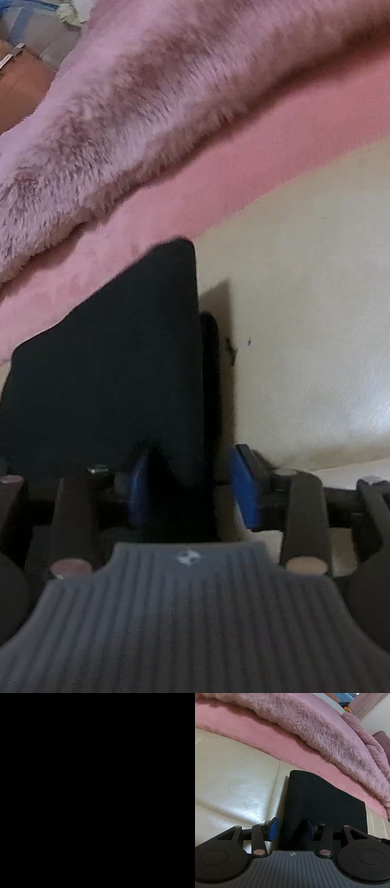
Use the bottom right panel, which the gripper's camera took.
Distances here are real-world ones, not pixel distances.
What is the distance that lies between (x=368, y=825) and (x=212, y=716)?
1.965ft

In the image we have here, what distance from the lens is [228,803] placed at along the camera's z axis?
149mm

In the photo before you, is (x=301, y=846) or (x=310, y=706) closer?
(x=301, y=846)

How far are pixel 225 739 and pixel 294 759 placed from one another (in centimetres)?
17.7

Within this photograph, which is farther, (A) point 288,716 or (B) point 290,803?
(A) point 288,716

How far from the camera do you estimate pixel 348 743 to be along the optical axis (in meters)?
0.297

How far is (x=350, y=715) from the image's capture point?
1249mm

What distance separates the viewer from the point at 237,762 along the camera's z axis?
0.190 metres

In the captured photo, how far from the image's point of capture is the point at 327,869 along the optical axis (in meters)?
0.044

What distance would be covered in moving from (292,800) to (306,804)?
0.96 inches

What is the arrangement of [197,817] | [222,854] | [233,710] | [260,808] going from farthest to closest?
1. [233,710]
2. [260,808]
3. [197,817]
4. [222,854]

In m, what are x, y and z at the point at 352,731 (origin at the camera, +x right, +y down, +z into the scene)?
(0.644, -0.645, 0.959)

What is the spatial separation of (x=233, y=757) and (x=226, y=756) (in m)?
0.014

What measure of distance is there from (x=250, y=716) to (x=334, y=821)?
0.309m

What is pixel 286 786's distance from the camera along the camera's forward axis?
0.734ft

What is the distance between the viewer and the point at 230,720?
0.670 ft

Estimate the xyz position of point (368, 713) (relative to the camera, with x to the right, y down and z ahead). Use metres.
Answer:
(1.459, -1.487, 1.382)

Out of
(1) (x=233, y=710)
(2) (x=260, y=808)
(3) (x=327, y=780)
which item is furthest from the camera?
(3) (x=327, y=780)

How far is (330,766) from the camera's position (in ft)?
1.087

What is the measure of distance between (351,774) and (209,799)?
1.353ft

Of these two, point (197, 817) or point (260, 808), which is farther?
point (260, 808)

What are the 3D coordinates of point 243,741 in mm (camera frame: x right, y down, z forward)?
(-112, -114, 222)

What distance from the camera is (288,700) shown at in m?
0.214
